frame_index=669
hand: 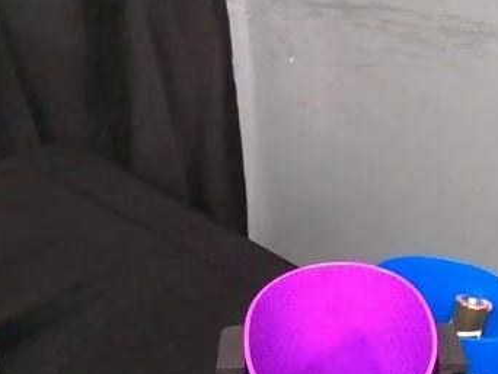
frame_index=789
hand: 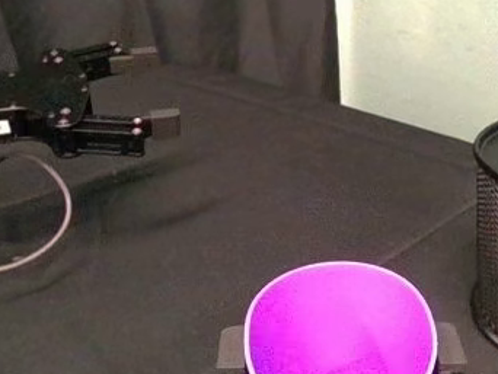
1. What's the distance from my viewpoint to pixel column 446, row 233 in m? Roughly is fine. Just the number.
0.38
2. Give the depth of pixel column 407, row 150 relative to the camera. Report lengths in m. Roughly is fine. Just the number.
0.50
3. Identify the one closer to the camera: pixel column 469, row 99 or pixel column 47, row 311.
pixel column 47, row 311
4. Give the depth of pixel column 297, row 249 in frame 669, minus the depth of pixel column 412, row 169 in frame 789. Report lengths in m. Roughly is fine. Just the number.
0.57
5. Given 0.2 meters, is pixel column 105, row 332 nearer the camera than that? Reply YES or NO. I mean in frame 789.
NO
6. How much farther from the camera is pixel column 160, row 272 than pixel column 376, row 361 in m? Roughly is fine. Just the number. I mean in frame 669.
0.38
